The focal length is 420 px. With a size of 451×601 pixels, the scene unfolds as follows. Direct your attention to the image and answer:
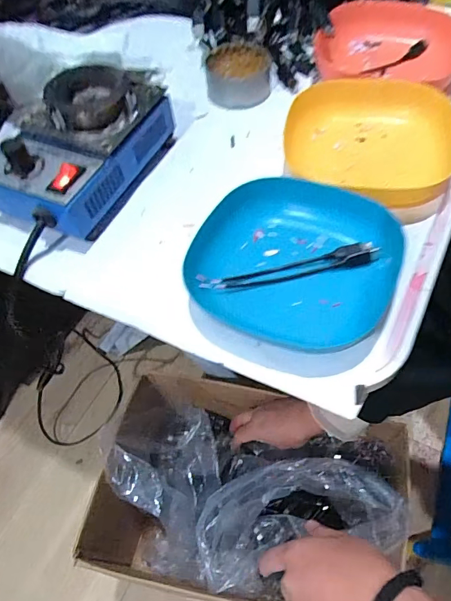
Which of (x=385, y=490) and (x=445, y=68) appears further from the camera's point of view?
(x=445, y=68)

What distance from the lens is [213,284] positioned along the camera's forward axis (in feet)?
1.020

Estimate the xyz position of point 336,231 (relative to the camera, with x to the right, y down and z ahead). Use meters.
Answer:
(0.087, -0.051, 0.327)

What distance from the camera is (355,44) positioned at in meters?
0.484

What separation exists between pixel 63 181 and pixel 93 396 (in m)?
0.596

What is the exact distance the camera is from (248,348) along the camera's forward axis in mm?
281

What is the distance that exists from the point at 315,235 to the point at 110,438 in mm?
609

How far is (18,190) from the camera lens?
341mm

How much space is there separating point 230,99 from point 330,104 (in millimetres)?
102

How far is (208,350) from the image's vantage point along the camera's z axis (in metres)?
0.290

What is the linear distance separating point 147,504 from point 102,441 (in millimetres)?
345

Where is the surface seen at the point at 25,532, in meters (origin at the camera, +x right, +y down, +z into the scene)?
(-0.347, 0.406, 0.705)

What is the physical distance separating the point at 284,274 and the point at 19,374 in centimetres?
67.5

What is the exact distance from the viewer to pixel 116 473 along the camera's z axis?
1.586ft

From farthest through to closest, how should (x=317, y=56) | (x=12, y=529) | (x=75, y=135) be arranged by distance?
1. (x=12, y=529)
2. (x=317, y=56)
3. (x=75, y=135)

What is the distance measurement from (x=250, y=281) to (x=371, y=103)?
0.712ft

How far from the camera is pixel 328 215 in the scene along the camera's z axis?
1.082 feet

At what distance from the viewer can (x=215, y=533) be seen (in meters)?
0.478

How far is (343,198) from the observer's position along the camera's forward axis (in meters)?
0.325

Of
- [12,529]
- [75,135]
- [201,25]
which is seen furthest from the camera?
[12,529]

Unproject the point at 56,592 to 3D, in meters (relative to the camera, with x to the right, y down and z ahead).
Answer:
(-0.278, 0.485, 0.649)

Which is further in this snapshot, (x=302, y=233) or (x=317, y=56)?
(x=317, y=56)
